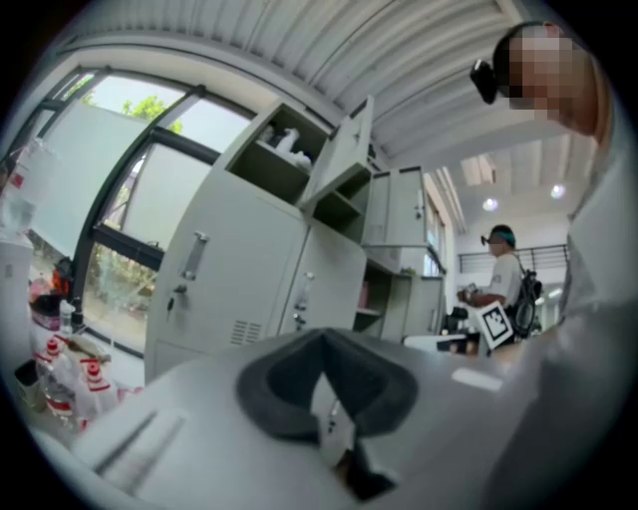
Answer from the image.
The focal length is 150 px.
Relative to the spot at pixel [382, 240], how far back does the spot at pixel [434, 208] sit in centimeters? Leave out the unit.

376.5

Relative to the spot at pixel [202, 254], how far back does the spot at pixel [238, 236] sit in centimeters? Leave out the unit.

5.1

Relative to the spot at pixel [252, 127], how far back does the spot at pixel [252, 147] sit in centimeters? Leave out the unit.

8.3

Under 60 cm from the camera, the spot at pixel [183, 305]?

Yes

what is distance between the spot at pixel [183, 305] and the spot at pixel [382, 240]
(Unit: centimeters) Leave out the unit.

65.0

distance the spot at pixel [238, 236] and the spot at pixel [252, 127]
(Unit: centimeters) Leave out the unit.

37.2

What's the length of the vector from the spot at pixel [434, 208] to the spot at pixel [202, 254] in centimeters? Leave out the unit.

606.2

